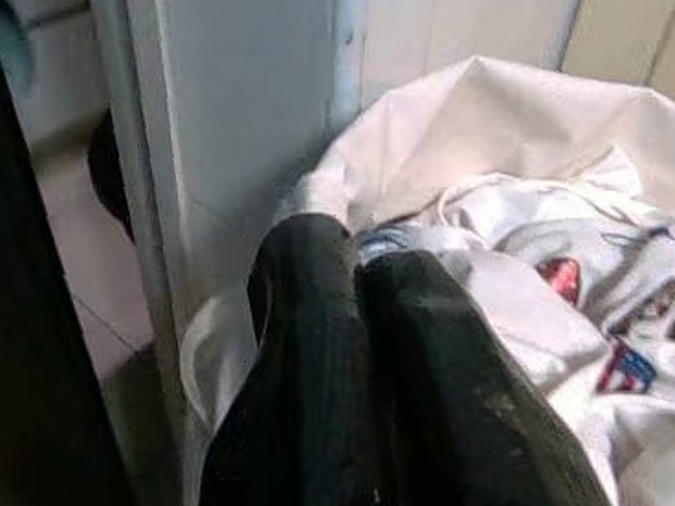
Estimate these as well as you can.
camera to the white printed garment at 635,338 distance pls
A) 0.625 metres
B) 1.322 metres
C) 0.296 metres
D) 2.794 metres
-> C
Tell me how far into the scene point 384,114 sits, measured from the camera.
A) 0.282 metres
B) 0.421 metres
-> A
what is distance of point 529,411 to the camera
A) 0.067 metres
B) 0.026 metres
C) 0.042 metres
-> A
How far into the scene is point 646,123, counting from the camera?
A) 0.769 metres
B) 0.350 metres
-> B
